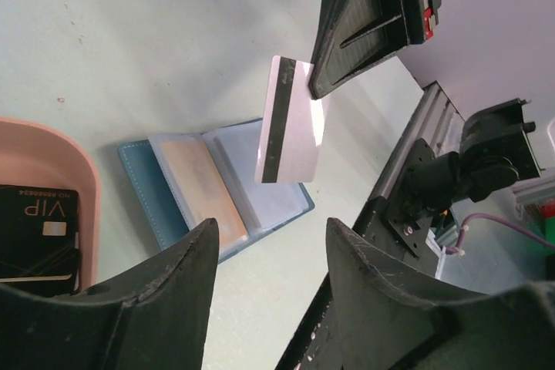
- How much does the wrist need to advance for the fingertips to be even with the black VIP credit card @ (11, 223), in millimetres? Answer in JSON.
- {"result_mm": 18}
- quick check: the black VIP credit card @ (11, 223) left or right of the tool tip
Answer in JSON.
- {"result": "left"}
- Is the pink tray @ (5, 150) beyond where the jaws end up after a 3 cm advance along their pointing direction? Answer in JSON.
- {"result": true}
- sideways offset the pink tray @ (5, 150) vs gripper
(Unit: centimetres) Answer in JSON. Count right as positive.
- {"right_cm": -15.3}
